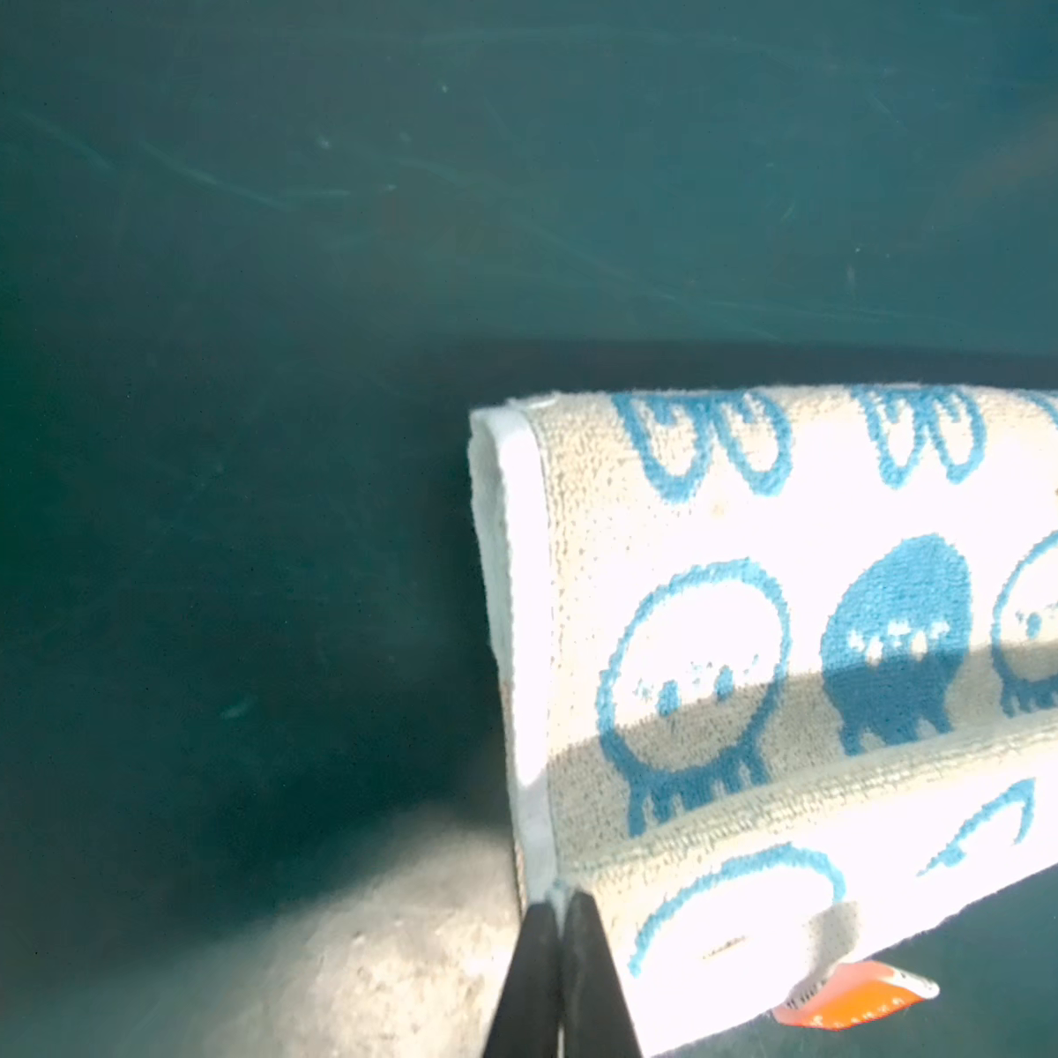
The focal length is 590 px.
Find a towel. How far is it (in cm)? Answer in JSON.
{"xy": [871, 622], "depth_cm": 13.6}
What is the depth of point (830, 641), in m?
0.132
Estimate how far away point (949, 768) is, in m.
0.132
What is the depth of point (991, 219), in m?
0.170
